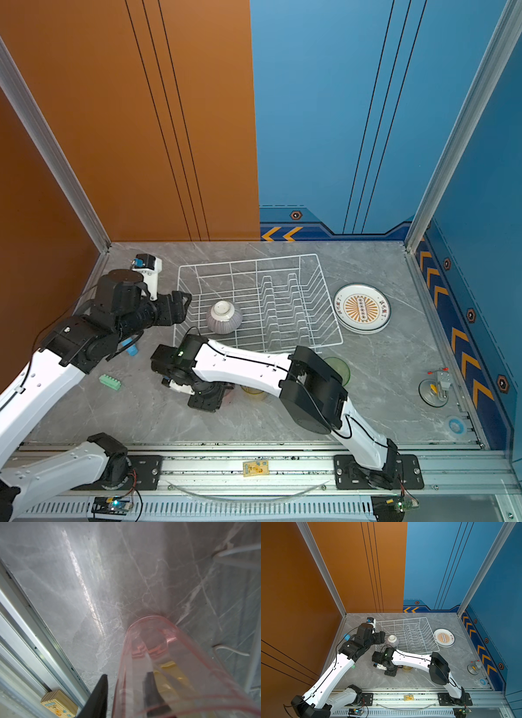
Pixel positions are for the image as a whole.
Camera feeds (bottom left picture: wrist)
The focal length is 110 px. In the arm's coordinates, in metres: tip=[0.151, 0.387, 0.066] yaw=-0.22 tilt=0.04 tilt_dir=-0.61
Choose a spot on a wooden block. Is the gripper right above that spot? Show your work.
Wooden block: at (59, 704)
Spot straight below the gripper: (125, 639)
Offset right in the image ≈ -0.110 m
Offset up in the image ≈ -0.113 m
Image right, in the arm's axes = (cos(yaw), sin(yaw)) = (cos(-0.22), sin(-0.22)) = (0.976, -0.218)
Image up, in the arm's axes = (-sin(yaw), cos(yaw)) = (0.218, 0.976)
Move = offset right × image right + offset up × image up = -0.110 × (0.976, -0.218) + (-0.113) × (0.218, 0.976) = (-0.132, -0.086) m
Target = tip + move = (0.151, 0.387) + (-0.132, -0.086) = (0.019, 0.301) m
Length of the move = √((-0.132)² + (-0.086)²) = 0.158 m
Lined up (within 0.02 m)? 0.158 ≥ 0.02, so no
